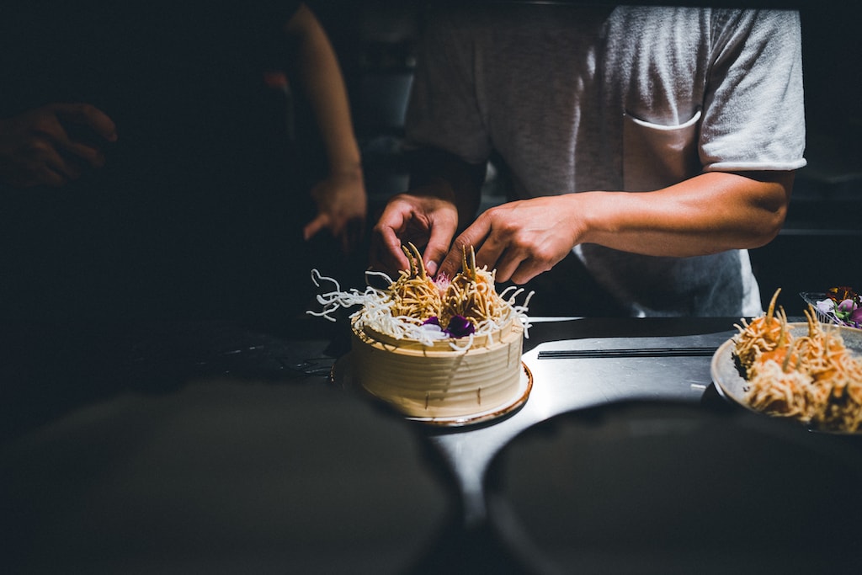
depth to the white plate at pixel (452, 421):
52 centimetres
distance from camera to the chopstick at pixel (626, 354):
67 centimetres
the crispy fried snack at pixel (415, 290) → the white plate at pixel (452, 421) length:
14 centimetres
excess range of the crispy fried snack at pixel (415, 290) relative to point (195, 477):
13 centimetres
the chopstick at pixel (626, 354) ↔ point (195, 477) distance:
43 centimetres
